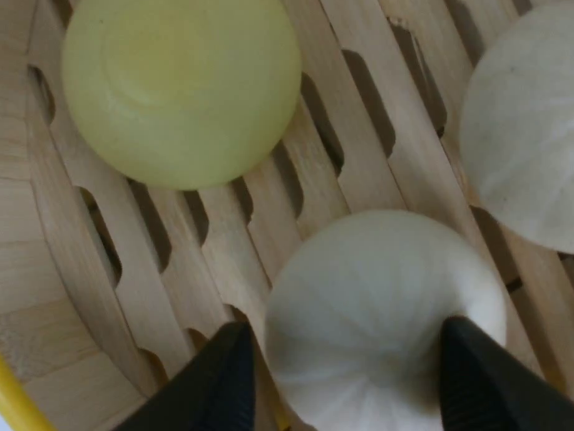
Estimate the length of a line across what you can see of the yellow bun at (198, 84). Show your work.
Physical size ~ 5.4 cm
Edges: (64, 84), (299, 84)
Apparent size = 299 - 64 = 235 px
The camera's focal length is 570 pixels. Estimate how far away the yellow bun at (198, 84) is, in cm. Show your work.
Depth = focal length * physical size / apparent size = 570 * 5.4 / 235 = 13.1 cm
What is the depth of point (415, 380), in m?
0.113
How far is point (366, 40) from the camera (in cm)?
15.1
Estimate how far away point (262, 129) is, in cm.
13.3
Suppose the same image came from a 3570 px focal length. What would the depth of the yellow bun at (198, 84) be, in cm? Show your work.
Depth = focal length * physical size / apparent size = 3570 * 5.4 / 235 = 82.0 cm
